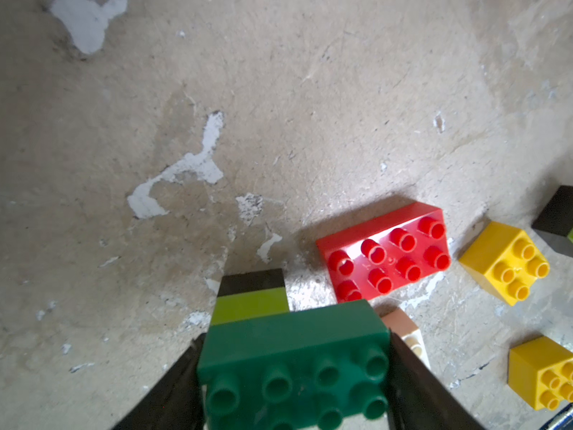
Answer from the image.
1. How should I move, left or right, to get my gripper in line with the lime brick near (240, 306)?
left
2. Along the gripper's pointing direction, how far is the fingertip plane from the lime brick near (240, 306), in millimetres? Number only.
11
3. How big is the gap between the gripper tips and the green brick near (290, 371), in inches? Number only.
0.8
